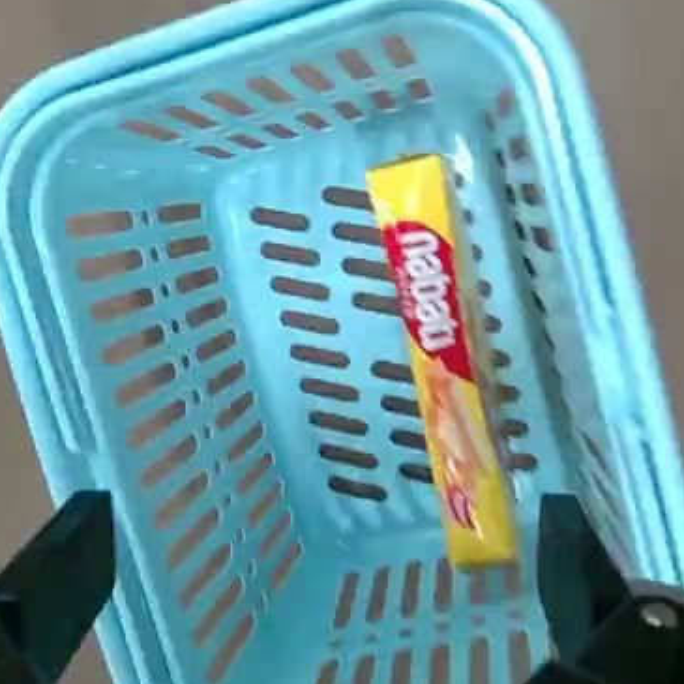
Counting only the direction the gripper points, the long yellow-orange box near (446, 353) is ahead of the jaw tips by 18.6 centimetres.
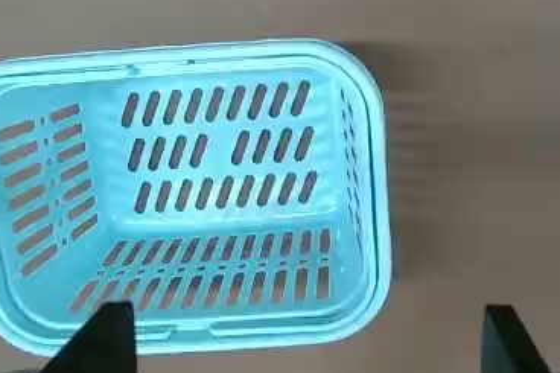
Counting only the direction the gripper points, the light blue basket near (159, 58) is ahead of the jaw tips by 27.0 centimetres.
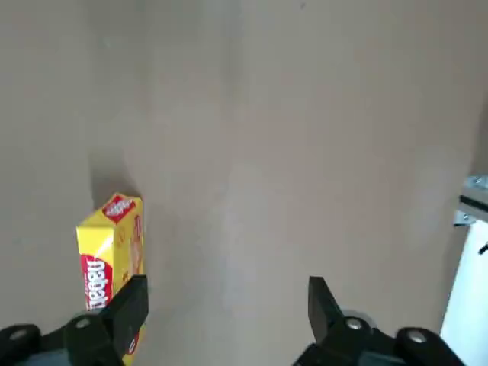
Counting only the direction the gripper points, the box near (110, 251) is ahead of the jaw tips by 12.9 centimetres.
